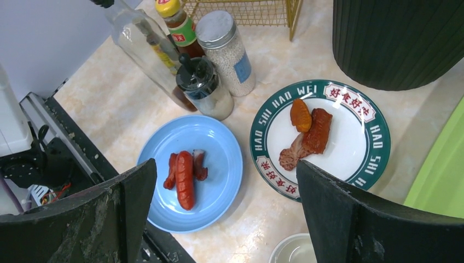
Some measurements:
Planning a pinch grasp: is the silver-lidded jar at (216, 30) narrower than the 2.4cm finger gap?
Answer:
no
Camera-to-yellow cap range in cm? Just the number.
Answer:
30.8
